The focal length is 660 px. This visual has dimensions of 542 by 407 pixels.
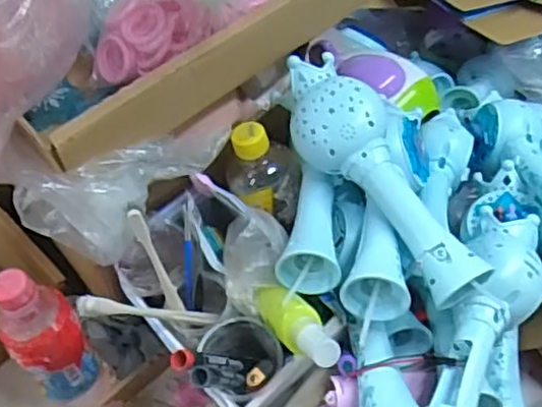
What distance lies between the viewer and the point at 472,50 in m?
0.937

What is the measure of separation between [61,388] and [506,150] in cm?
47.7

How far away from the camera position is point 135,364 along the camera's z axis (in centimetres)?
65.3

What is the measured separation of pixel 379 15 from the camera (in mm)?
954

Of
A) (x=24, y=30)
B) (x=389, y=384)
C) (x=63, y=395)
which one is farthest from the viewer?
(x=63, y=395)

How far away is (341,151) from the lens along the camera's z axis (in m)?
0.522

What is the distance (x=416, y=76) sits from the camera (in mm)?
680

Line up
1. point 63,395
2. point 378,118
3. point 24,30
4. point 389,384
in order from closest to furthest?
1. point 24,30
2. point 389,384
3. point 378,118
4. point 63,395

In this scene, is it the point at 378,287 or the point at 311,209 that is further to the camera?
the point at 311,209

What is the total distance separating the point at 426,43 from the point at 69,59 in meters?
0.572

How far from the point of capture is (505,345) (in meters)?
0.570

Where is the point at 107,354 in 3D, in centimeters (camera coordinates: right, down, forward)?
(-16.1, 14.9, 64.9)

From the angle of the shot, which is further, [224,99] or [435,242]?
[224,99]

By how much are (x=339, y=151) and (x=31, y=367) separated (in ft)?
1.058

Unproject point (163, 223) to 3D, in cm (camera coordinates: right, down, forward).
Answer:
(-9.4, 1.7, 57.5)

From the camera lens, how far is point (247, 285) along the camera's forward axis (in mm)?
536

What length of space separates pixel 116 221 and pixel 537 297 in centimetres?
32.9

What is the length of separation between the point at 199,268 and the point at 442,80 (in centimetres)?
42.0

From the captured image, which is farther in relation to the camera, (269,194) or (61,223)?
(269,194)

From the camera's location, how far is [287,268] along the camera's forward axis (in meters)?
0.518

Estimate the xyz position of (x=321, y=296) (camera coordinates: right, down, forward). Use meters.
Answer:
(0.040, 0.074, 0.520)

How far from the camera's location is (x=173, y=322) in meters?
0.529

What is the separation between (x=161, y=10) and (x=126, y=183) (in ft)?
0.448
